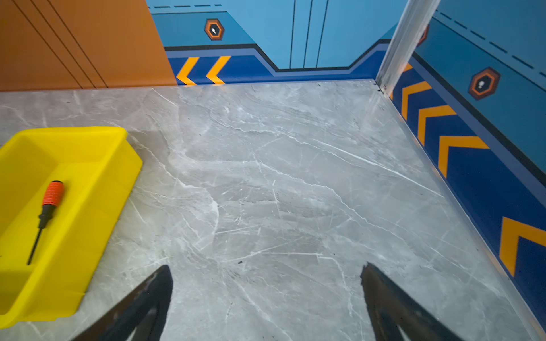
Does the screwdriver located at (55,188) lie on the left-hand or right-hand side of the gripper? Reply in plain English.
Left, that's it.

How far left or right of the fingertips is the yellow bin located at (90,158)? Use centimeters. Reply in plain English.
My estimate is 32.4 cm to the left.

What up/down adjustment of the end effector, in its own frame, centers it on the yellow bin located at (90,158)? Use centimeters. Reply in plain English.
The gripper should go 6.1 cm down.

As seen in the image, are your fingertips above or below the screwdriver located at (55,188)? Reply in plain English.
The fingertips appear below the screwdriver located at (55,188) in the image.

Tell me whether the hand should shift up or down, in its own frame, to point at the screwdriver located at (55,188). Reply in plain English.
It's down in the gripper's frame.

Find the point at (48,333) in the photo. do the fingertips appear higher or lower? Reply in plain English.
In the photo, the fingertips appear higher than the point at (48,333).

